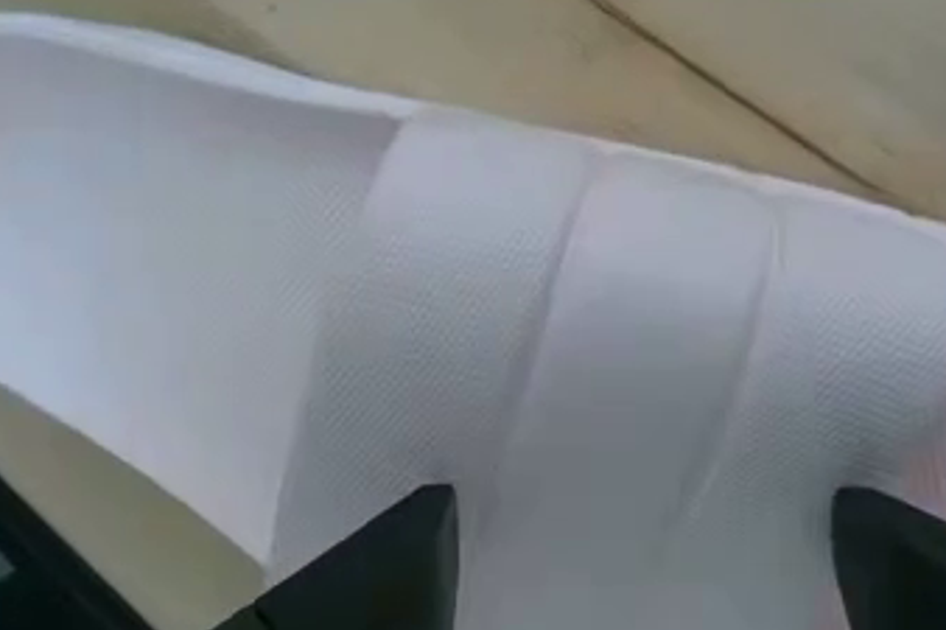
Q1. How long is a straight line from the fingertips to the broad strap seen at <619, 401>, in mm? No need to be exact. Just the number.
A1. 18

